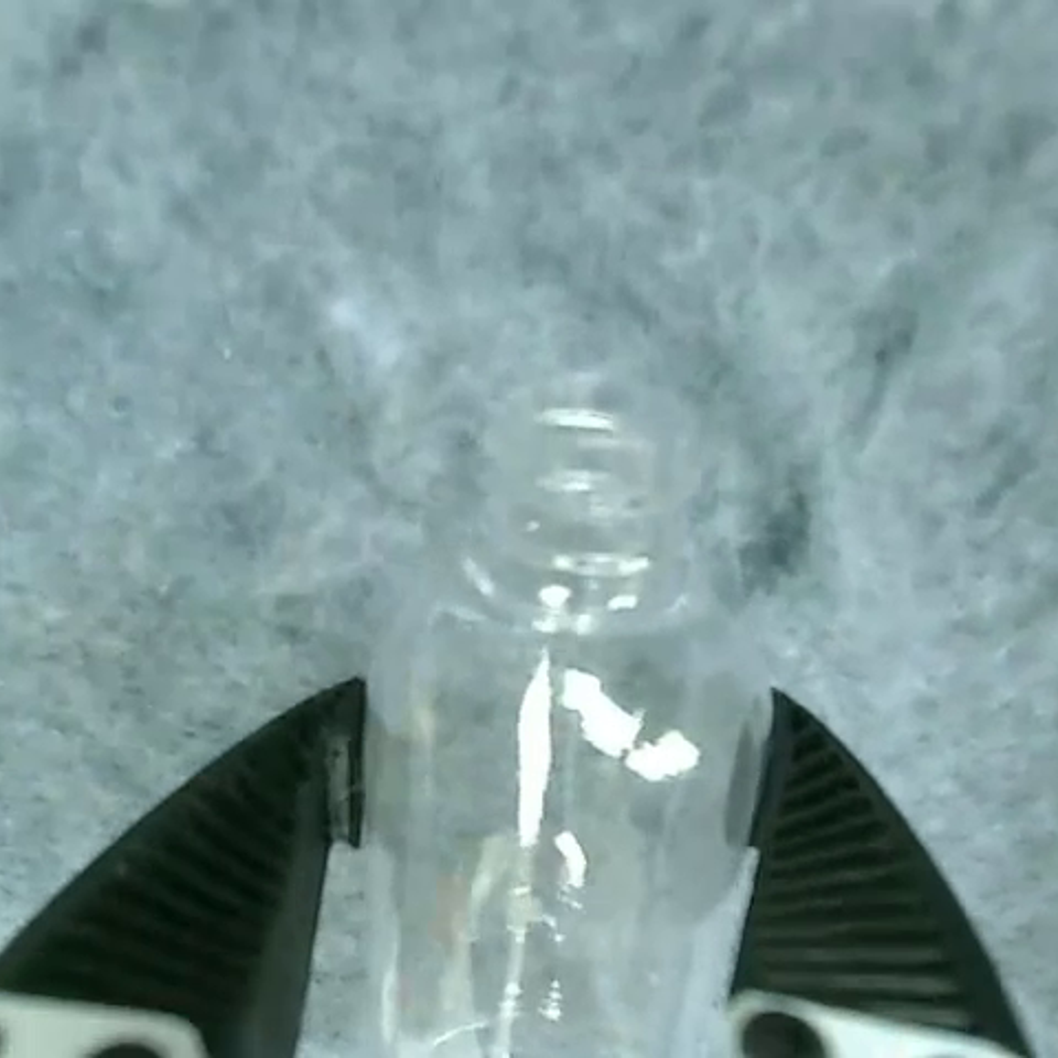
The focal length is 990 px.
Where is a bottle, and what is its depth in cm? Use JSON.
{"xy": [571, 715], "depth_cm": 11.4}
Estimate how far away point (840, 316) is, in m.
0.100
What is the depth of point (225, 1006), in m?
0.080
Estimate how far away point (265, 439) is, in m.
0.111
